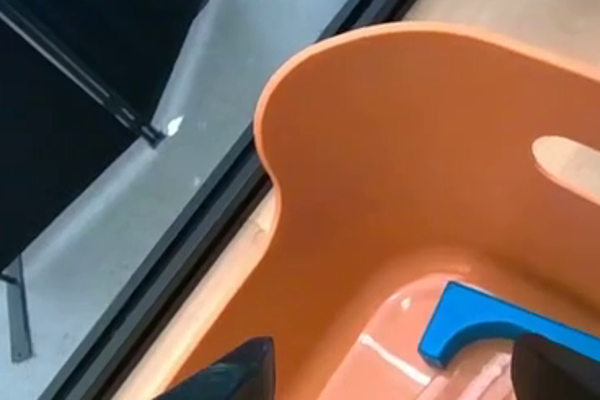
### Starting from the middle of the photo, should the arm slide right or left to avoid the orange bin at 406,113?
left

### Which side of centre, left or right, is the only one the part of the orange bin at 406,113 is present in?
right

